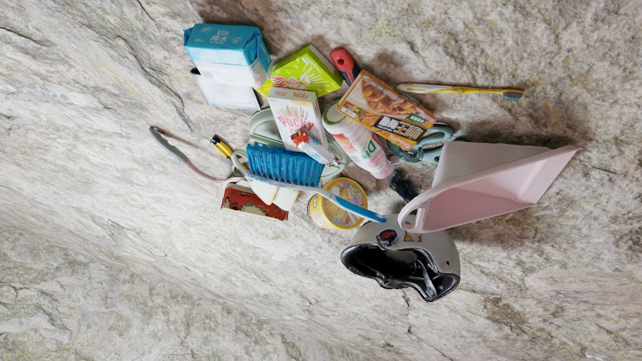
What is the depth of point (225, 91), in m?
0.87
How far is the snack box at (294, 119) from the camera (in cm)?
84.9
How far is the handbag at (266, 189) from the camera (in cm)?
104.9
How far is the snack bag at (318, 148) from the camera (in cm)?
85.8
